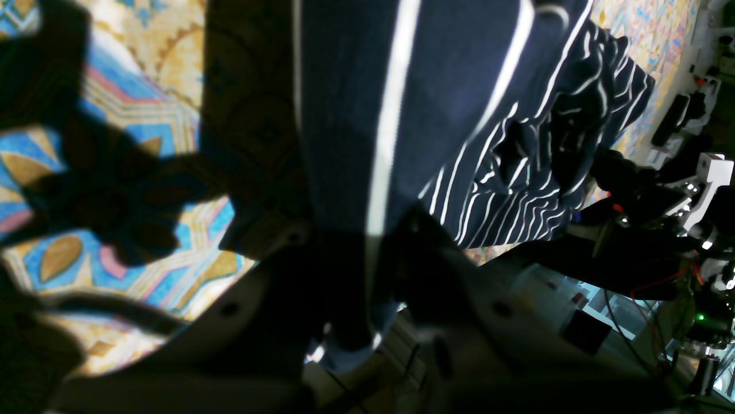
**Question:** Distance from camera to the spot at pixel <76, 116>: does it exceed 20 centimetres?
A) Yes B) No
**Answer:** B) No

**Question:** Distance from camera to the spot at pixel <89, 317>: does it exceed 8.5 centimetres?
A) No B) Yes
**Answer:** B) Yes

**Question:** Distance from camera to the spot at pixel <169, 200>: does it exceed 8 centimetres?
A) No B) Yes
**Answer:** B) Yes

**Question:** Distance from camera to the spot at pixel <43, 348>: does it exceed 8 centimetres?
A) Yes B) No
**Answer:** A) Yes

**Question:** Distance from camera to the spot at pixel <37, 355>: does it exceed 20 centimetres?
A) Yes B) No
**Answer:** B) No

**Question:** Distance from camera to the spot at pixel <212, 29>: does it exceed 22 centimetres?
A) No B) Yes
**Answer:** A) No

